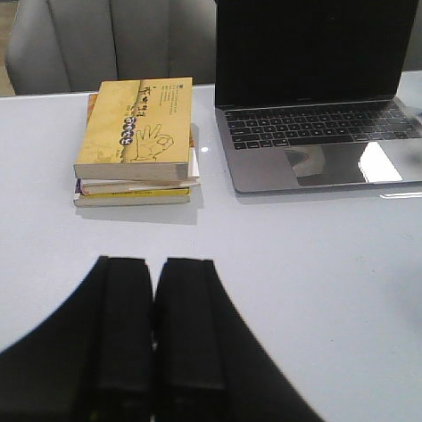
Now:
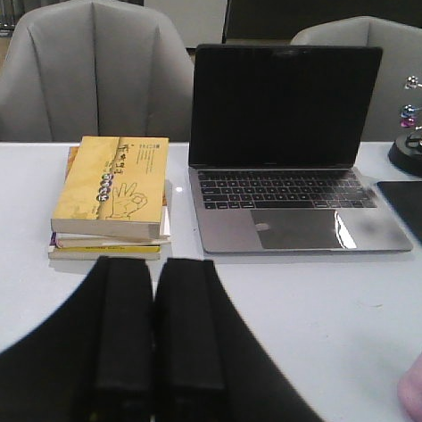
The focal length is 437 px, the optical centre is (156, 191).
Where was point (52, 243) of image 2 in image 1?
[77, 190]
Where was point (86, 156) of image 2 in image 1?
[107, 101]
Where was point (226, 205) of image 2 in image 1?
[257, 144]
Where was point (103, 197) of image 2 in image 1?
[127, 141]
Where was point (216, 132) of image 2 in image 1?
[243, 67]
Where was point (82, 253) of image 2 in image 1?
[109, 199]
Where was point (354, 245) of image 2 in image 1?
[400, 177]
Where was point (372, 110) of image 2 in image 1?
[413, 38]
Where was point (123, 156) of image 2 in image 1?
[145, 99]
